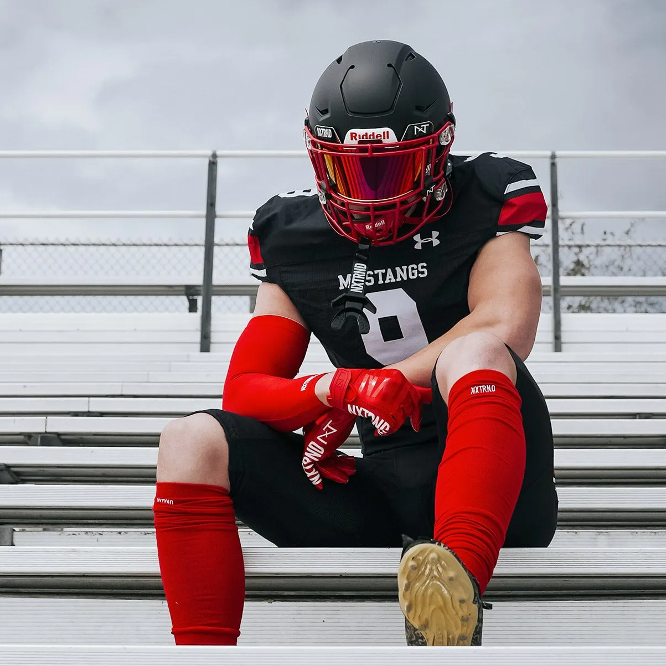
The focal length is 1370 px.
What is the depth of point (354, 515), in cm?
225.6
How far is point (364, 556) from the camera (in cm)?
218.3
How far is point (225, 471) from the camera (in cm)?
213.9
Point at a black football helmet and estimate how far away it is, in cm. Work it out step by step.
Location: (381, 142)
Opposite edges: (379, 42), (381, 243)
Apparent size = √((381 - 379)² + (243 - 42)²) = 201 px
True size ≈ 33.9 cm
Distance = focal length × true size / apparent size = 1370 × 33.9 / 201 = 231.1 cm
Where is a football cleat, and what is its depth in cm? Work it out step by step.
Location: (439, 597)
Opposite edges: (414, 541), (459, 645)
Apparent size = √((459 - 414)² + (645 - 541)²) = 113 px
True size ≈ 15.4 cm
Distance = focal length × true size / apparent size = 1370 × 15.4 / 113 = 186.7 cm
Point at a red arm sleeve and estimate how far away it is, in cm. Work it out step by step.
Location: (272, 375)
Opposite edges: (260, 315), (283, 430)
Apparent size = √((283 - 260)² + (430 - 315)²) = 117 px
True size ≈ 19.9 cm
Distance = focal length × true size / apparent size = 1370 × 19.9 / 117 = 233.0 cm
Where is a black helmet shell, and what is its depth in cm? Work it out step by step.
Location: (379, 93)
Opposite edges: (313, 98), (447, 89)
Apparent size = √((447 - 313)² + (98 - 89)²) = 134 px
True size ≈ 22.8 cm
Distance = focal length × true size / apparent size = 1370 × 22.8 / 134 = 233.1 cm
